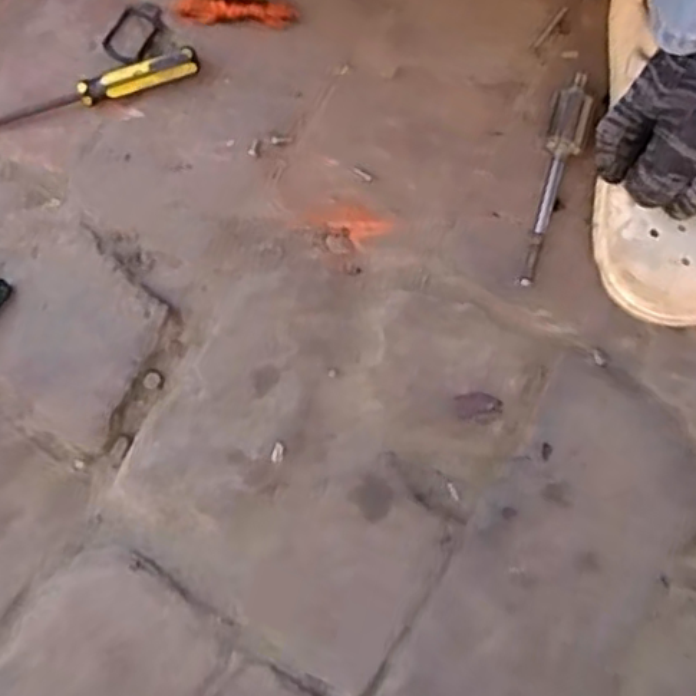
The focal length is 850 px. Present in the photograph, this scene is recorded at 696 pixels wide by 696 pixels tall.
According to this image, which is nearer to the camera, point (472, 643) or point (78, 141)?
point (472, 643)

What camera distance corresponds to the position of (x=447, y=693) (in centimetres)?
51.1

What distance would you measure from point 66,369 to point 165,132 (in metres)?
0.167

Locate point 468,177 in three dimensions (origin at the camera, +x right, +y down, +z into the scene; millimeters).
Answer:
(81, -116, 549)

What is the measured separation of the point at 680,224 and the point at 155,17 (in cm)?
38.0

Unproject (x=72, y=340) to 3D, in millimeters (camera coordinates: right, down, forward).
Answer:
(-174, -10, 553)

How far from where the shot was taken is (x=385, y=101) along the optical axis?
555 millimetres

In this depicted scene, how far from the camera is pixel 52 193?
0.571 m

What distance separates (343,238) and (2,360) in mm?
230

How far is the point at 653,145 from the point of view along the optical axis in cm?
43.5

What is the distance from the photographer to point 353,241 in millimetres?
552

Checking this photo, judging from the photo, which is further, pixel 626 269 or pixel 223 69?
pixel 223 69

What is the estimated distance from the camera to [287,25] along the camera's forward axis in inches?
22.27

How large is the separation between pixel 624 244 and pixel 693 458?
0.437 feet

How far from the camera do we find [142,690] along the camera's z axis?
532 millimetres

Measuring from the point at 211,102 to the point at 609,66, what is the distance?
275mm

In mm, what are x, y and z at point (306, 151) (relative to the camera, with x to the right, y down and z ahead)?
(-28, -136, 562)

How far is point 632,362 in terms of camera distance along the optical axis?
527 millimetres

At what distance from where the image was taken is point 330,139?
0.560 m

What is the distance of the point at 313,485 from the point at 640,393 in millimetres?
205
